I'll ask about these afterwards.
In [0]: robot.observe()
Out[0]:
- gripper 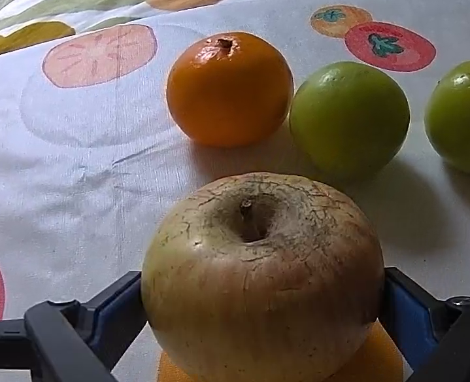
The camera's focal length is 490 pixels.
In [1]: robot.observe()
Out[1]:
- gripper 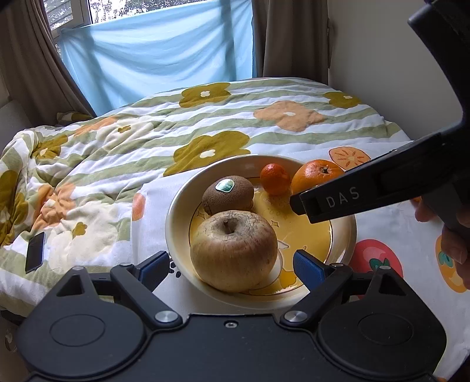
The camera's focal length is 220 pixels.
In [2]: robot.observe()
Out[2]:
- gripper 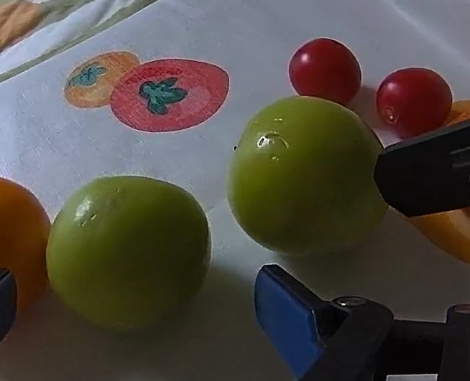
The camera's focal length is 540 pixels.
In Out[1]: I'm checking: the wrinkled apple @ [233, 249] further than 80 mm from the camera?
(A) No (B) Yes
B
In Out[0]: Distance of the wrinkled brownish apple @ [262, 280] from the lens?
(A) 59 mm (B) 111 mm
B
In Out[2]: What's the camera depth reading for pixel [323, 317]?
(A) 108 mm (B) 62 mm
A
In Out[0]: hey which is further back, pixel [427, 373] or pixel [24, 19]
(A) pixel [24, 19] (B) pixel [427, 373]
A
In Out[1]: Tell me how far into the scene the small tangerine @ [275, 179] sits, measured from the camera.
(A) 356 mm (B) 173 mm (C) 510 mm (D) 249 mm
D
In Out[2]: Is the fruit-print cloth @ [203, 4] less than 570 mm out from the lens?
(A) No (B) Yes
B
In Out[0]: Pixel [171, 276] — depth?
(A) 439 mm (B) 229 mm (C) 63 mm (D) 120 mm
D
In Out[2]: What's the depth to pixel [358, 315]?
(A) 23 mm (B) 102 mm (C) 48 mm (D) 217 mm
B
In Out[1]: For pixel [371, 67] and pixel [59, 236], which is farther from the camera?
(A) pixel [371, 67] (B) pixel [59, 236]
A
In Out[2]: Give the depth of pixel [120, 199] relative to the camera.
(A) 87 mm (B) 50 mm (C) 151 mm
C
